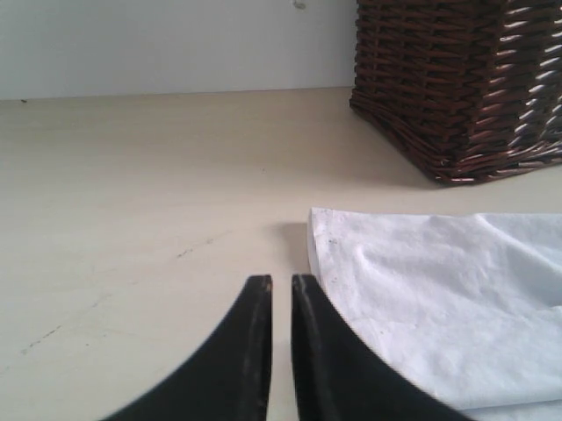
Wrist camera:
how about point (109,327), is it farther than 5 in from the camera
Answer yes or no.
yes
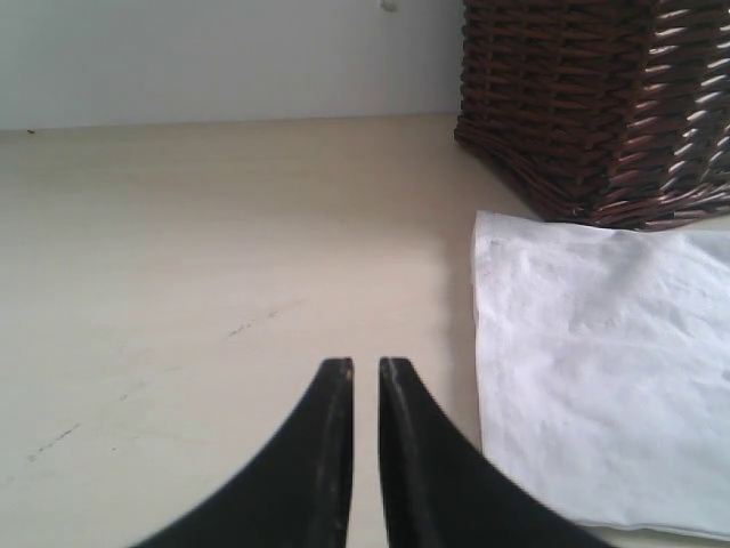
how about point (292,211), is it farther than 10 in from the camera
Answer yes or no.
yes
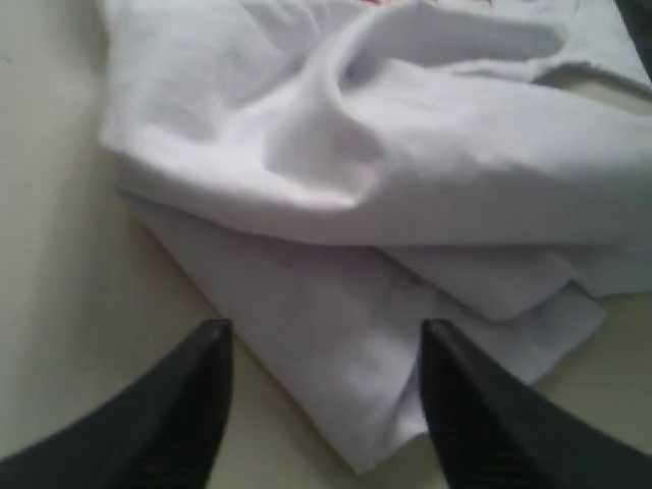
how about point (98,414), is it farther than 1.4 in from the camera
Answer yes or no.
yes
